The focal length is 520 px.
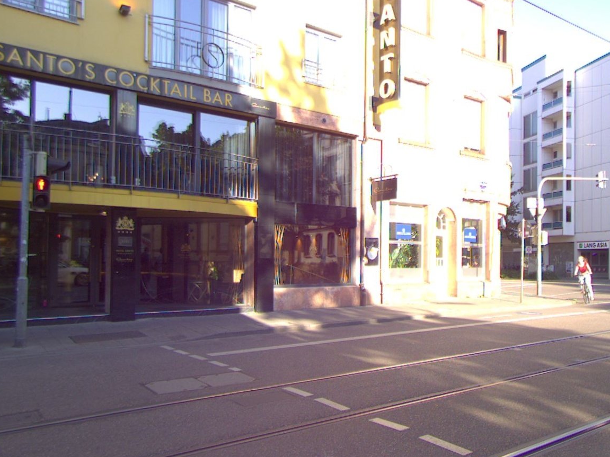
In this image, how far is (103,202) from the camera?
11232 millimetres

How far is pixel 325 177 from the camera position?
15448 mm

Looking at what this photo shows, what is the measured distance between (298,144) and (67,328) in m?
7.51

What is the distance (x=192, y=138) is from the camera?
13074 millimetres

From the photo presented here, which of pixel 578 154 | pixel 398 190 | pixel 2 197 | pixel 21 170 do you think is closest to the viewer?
pixel 21 170

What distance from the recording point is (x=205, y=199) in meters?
12.5

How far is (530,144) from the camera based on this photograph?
5255cm

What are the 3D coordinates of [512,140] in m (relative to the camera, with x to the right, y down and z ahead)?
(22.18, -9.09, 54.45)

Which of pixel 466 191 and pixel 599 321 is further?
pixel 466 191

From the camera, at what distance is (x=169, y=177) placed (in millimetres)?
12948

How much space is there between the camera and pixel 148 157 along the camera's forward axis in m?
12.7

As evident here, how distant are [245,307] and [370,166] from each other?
18.9ft

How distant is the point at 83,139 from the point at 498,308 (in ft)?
37.8

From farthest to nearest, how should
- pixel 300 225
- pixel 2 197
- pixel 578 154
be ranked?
pixel 578 154, pixel 300 225, pixel 2 197

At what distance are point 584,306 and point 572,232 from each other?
3448 centimetres

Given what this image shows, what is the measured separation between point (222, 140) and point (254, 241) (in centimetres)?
265

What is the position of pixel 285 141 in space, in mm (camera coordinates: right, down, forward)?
(-524, -2315, 14718)

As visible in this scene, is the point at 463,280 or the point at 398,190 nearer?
the point at 398,190

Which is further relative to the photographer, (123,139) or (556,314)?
(556,314)

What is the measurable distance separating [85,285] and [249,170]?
495cm

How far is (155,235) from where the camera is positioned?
70.7ft

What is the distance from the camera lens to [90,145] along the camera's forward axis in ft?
39.2

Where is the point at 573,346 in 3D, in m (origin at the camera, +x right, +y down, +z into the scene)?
(4.55, 1.91, 8.45)
